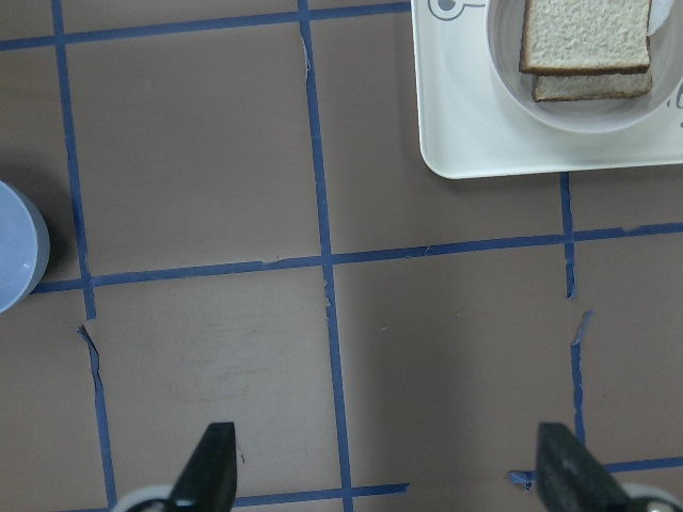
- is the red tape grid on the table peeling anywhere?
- The tape is blue, not red, and it does have some gaps and loose-looking ends.
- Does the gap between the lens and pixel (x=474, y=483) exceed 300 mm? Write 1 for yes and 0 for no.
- 1
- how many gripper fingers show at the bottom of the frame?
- two
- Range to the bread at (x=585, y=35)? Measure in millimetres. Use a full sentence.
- The bread at (x=585, y=35) appears at a camera distance of 440 mm.
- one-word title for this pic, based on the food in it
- Bread
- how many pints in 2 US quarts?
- 4 pints
